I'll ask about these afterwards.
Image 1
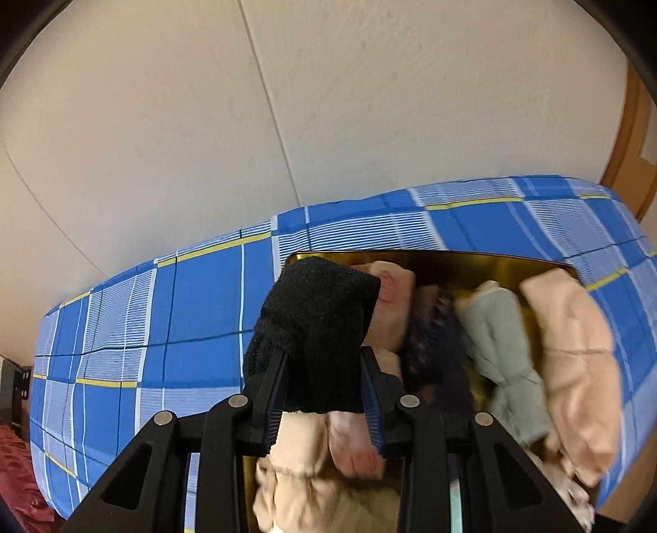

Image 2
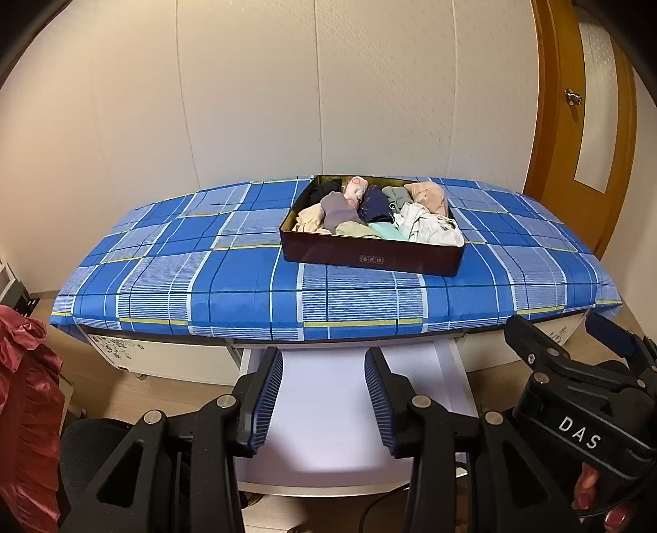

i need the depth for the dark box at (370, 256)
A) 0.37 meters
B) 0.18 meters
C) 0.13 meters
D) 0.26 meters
A
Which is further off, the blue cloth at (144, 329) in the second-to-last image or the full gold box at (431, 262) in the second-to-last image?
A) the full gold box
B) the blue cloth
B
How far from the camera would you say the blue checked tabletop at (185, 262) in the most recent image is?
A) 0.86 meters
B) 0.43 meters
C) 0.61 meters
B
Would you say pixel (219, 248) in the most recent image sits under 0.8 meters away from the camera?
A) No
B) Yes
B
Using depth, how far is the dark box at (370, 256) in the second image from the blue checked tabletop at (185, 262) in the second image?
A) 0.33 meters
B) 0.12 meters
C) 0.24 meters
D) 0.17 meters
A
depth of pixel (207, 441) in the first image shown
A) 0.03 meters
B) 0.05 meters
B
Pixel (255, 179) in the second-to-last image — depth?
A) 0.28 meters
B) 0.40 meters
A
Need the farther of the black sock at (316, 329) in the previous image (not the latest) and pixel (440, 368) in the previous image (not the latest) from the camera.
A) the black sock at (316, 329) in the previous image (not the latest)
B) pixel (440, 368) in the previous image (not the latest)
B
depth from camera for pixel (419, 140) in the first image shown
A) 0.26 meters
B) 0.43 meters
A
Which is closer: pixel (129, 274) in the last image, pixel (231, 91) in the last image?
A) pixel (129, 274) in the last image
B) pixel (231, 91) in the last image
A
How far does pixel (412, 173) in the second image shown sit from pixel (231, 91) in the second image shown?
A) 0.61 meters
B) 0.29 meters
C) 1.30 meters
A
